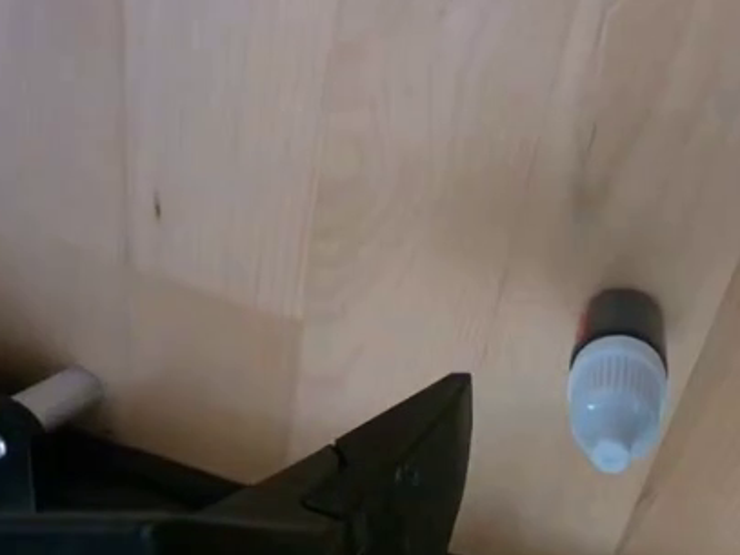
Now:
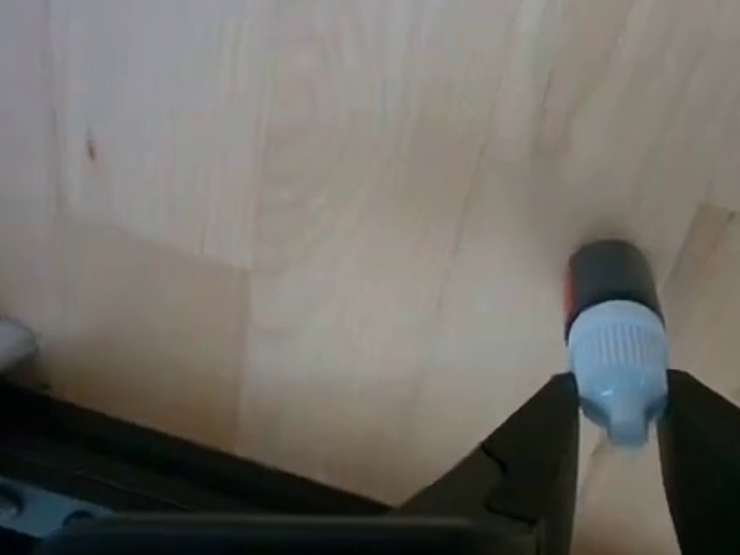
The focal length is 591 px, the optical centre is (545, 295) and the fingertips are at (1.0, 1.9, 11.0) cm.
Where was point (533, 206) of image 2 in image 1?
[574, 255]
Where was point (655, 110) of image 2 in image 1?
[695, 159]
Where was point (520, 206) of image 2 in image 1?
[562, 255]
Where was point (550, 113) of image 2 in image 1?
[590, 165]
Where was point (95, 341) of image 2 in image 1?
[156, 385]
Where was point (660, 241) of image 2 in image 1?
[700, 288]
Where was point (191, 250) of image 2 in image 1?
[246, 303]
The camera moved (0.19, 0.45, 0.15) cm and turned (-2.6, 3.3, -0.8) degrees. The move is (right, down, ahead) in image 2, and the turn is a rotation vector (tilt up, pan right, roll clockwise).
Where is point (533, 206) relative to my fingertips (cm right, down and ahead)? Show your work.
Same point in image 1: (574, 255)
Lens distortion: small
Without the rotation = (574, 255) rotated by (2.6, -3.3, 0.8) degrees = (541, 228)
Shift in y = 228 - 206 = 22 px
Pixels from centre = 228 - 295 = -67 px
Depth = (focal length * move down - pixels from centre * move ahead) / shift = (591 * 0.45 - (-67) * 0.15) / 22 = (265.95 - (-10.05)) / 22 = 276 / 22 = 12.5 cm
Right of the camera = (x - centre x) * depth / focal length = (533 - 545) * 12.5 / 591 = -0.3 cm
Down from the camera = (y - centre y) * depth / focal length = (206 - 295) * 12.5 / 591 = -1.9 cm
Offset = (right, down, depth) - fingertips = (-0.3, -1.9, 12.5) - (1.0, 1.9, 11.0) = (-1.3, -3.8, 1.5) cm
Between the fingers? no
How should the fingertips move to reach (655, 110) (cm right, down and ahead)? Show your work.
Same point in image 1: (695, 159)
Lens distortion: small
Without the rotation = (695, 159) rotated by (2.6, -3.3, 0.8) degrees = (663, 134)
Shift in y = 134 - 110 = 24 px
Pixels from centre = 134 - 295 = -161 px
Depth = (focal length * move down - pixels from centre * move ahead) / shift = (591 * 0.45 - (-161) * 0.15) / 24 = (265.95 - (-24.15)) / 24 = 290.1 / 24 = 12.1 cm
Right of the camera = (x - centre x) * depth / focal length = (655 - 545) * 12.1 / 591 = 2.3 cm
Down from the camera = (y - centre y) * depth / focal length = (110 - 295) * 12.1 / 591 = -3.8 cm
Offset = (right, down, depth) - fingertips = (2.3, -3.8, 12.1) - (1.0, 1.9, 11.0) = (1.3, -5.7, 1.1) cm
Between the fingers? no
